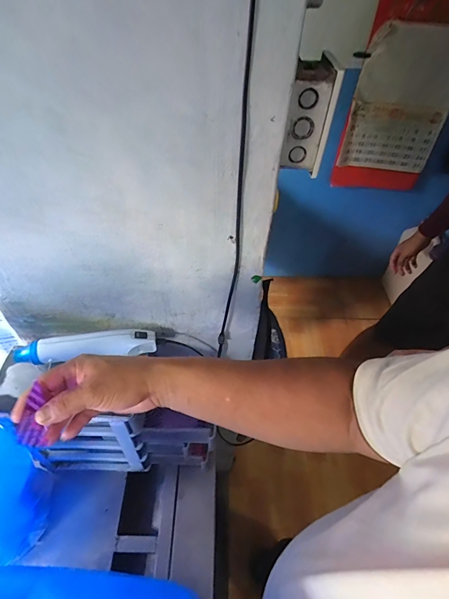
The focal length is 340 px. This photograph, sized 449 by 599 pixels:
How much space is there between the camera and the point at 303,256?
5.942ft

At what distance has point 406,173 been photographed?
1275 mm

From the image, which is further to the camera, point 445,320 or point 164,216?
point 445,320

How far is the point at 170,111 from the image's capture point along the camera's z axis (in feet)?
1.127

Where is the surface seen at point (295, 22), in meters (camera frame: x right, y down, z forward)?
(0.061, -0.235, 0.293)

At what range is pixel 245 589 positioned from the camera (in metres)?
1.041

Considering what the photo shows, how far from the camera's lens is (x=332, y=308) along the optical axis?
1.699 m

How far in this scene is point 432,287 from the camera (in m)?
1.118

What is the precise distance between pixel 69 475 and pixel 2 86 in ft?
2.184

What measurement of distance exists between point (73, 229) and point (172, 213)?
13.6 cm

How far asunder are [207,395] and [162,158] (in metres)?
0.261

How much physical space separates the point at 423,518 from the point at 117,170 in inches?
16.53

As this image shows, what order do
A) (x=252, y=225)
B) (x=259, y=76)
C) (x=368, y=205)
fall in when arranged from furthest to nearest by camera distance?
(x=368, y=205), (x=252, y=225), (x=259, y=76)

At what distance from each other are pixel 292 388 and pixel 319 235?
1.438 meters

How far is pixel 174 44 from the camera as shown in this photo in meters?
0.303

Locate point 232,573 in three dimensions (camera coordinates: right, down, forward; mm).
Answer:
(25, 841, 1058)

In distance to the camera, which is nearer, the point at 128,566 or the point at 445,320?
the point at 128,566

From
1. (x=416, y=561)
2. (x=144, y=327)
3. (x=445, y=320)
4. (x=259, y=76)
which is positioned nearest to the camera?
(x=416, y=561)

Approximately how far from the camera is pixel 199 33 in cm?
30.0

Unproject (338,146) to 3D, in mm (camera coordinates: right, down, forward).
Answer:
(410, -552, 1244)

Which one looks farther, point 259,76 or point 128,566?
point 128,566

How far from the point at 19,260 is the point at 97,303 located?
0.128 meters

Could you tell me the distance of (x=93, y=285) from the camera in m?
0.532
